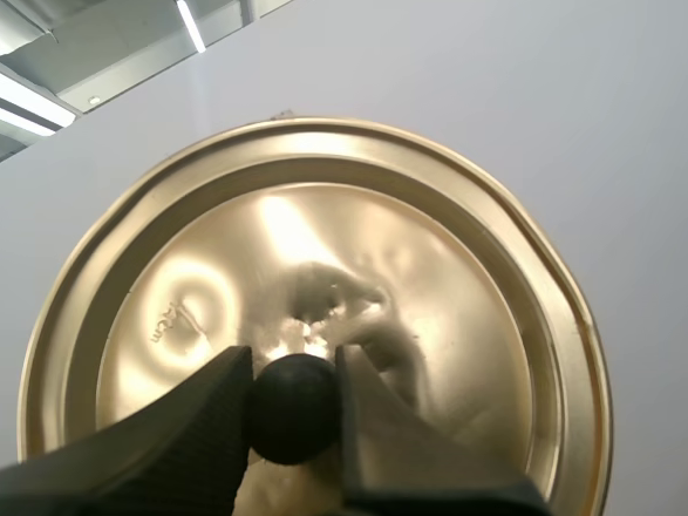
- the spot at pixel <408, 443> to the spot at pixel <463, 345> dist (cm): 7.8
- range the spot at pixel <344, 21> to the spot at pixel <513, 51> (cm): 13.7
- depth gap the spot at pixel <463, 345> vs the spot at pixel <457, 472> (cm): 8.1
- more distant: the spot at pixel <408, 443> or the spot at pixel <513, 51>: spot at pixel <513, 51>
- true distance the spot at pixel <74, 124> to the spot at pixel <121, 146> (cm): 4.1
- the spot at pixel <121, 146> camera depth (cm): 33.7
